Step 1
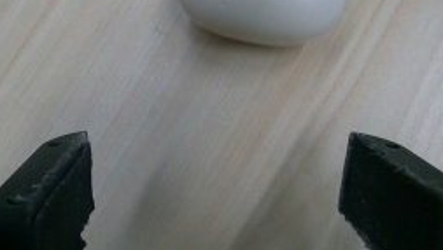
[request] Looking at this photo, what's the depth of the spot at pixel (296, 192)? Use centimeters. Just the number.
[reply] 12.6
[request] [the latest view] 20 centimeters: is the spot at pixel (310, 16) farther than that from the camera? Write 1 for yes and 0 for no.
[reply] 0
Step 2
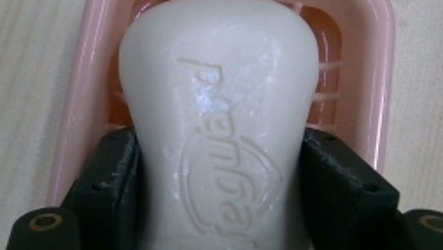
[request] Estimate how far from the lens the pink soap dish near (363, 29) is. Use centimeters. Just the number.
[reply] 10.8
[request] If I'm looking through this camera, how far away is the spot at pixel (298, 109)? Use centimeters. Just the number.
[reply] 8.2
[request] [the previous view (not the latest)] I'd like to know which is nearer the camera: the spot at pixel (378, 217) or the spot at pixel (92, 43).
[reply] spot at pixel (378, 217)
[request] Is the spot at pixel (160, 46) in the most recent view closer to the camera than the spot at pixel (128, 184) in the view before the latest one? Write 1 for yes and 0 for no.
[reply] 1
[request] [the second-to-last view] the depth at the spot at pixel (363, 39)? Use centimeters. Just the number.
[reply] 13.7
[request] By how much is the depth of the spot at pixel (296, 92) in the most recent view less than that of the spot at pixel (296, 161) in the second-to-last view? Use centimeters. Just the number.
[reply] 4.7
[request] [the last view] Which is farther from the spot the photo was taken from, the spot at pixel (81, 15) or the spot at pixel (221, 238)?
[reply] spot at pixel (81, 15)
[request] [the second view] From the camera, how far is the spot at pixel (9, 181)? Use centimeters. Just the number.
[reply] 12.3
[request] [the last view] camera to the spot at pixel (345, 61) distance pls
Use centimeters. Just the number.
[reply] 11.3
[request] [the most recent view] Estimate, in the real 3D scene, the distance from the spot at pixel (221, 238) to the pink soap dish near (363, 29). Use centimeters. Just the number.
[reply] 7.2
